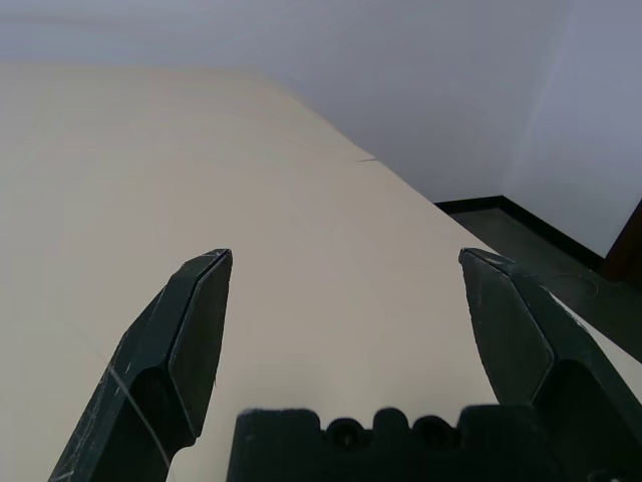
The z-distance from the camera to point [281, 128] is 0.601 meters.
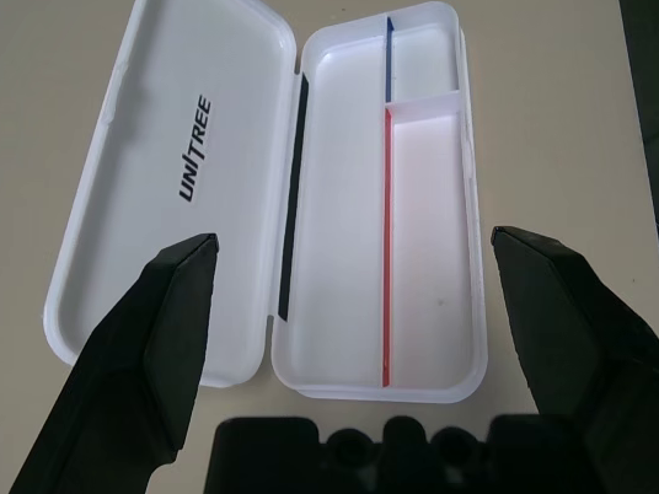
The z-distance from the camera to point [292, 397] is 0.206 meters.
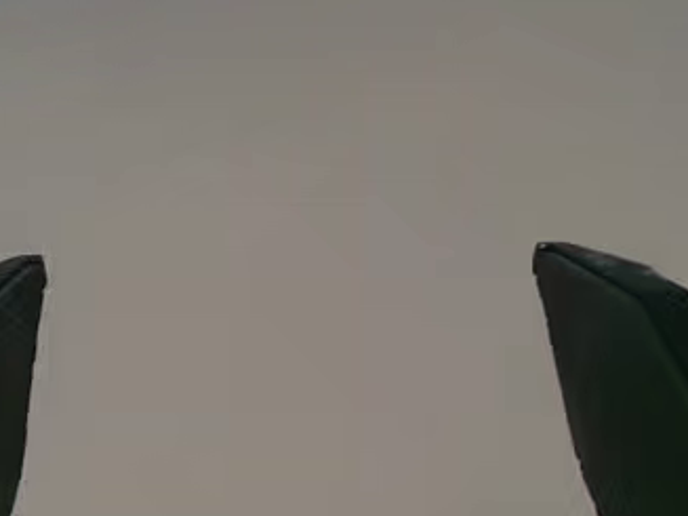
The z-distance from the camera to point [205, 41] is 0.657 meters.
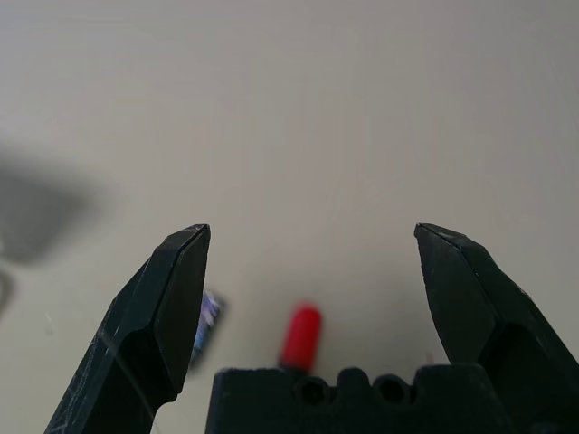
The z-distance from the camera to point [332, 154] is 0.267 meters.
